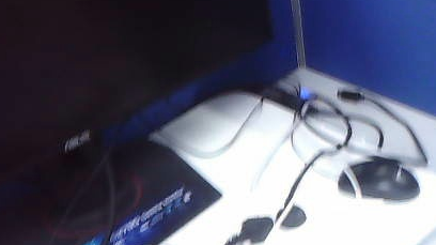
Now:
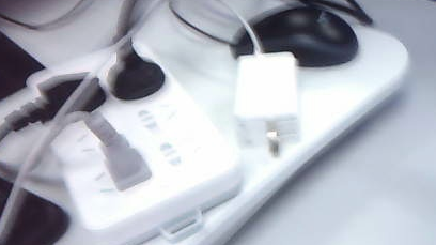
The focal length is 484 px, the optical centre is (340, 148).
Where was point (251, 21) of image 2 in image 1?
[349, 165]
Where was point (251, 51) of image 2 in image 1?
[353, 194]
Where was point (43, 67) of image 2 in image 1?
[220, 195]
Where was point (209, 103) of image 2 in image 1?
[328, 225]
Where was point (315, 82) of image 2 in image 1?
[392, 211]
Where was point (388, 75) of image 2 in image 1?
out of view
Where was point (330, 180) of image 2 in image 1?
out of view
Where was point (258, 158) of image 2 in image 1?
out of view
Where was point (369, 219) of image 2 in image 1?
out of view
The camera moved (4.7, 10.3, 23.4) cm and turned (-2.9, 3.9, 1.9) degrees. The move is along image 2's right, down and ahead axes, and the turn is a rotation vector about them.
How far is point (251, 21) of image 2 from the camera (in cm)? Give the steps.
Same point in image 1: (349, 165)
Lens distortion: small
With the camera's turn undone = (349, 165) rotated by (2.9, -3.9, -1.9) degrees = (316, 141)
Disparity in y = 141 − 21 = 120 px
Pixels from centre = 141 − 148 = -7 px
Depth = (focal length × move down − pixels from centre × move ahead) / disparity = (484 × 10.3 − (-7) × 23.4) / 120 = (4985.2 − (-163.8)) / 120 = 5149 / 120 = 42.9 cm
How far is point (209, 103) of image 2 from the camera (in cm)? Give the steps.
Same point in image 1: (328, 225)
Lens distortion: small
With the camera's turn undone = (328, 225) rotated by (2.9, -3.9, -1.9) degrees = (297, 201)
Disparity in y = 201 − 103 = 98 px
Pixels from centre = 201 − 148 = 53 px
Depth = (focal length × move down − pixels from centre × move ahead) / disparity = (484 × 10.3 − 53 × 23.4) / 98 = (4985.2 − 1240.2) / 98 = 3745 / 98 = 38.2 cm
